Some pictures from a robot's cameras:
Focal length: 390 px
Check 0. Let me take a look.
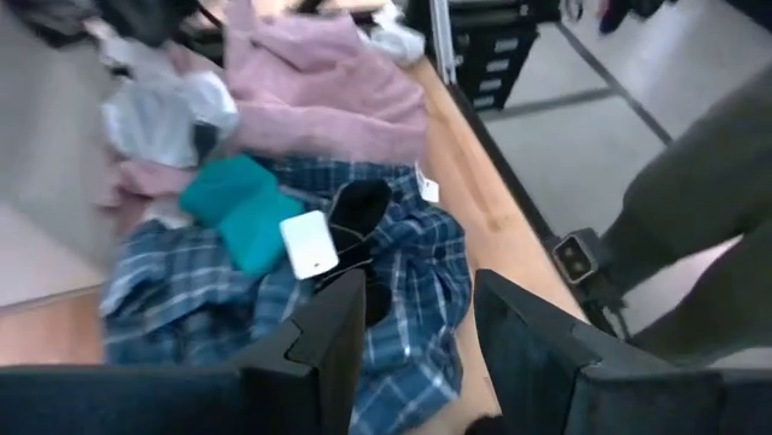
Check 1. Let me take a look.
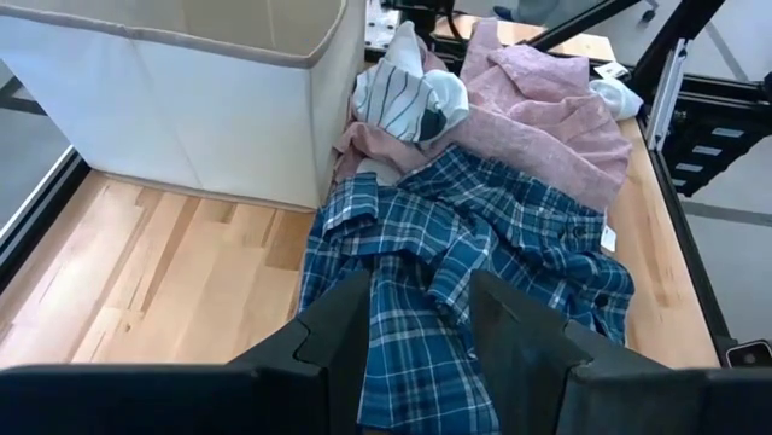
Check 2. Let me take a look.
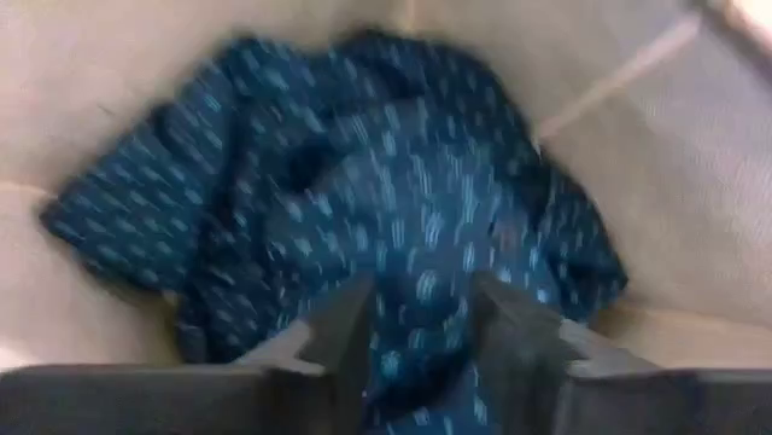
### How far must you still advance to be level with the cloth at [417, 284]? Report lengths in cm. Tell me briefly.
Approximately 8 centimeters.

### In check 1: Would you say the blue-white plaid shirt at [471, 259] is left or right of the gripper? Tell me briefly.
I'd say right.

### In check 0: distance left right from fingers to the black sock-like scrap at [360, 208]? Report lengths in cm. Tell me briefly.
For the black sock-like scrap at [360, 208]: 4 centimeters left.

